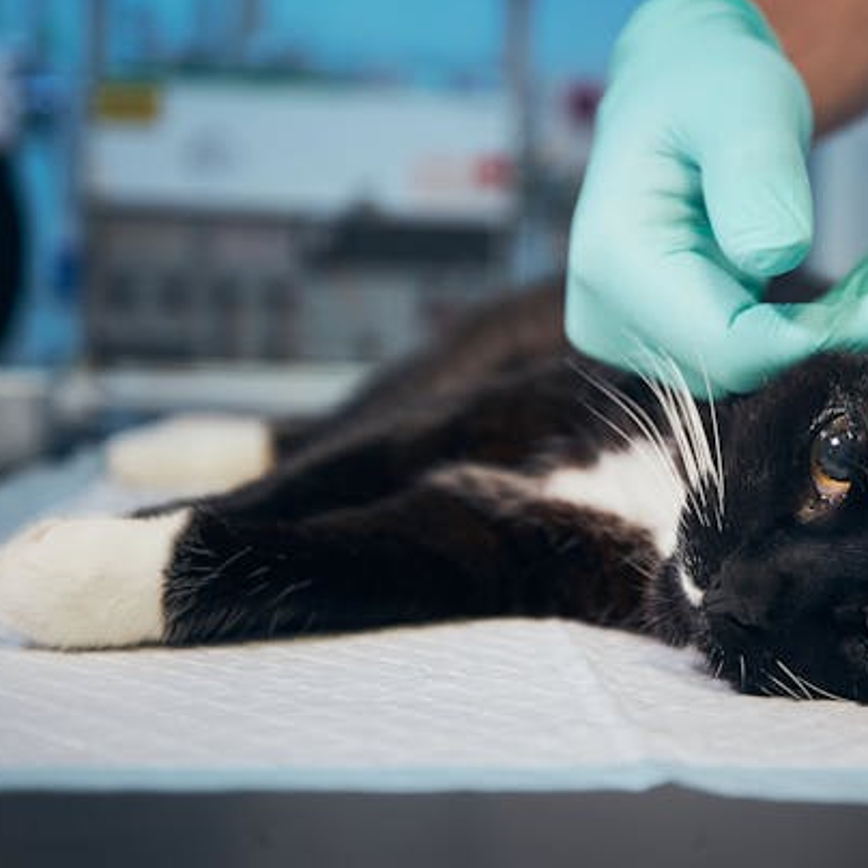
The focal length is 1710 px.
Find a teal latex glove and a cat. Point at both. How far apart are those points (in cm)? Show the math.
Teal latex glove: pixel (725, 211), depth ≈ 37.8 cm
Cat: pixel (703, 516), depth ≈ 39.3 cm
Difference in the image plane ≈ 6.9 cm
Depth difference = 39.3 - 37.8 = 1.5 cm
Straight-line distance = sqrt(difference in the image plane^2 + depth difference^2) = sqrt(6.9^2 + 1.5^2) = 7.1 cm
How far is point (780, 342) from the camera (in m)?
0.384
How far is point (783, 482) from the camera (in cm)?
37.8
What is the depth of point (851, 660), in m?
0.353
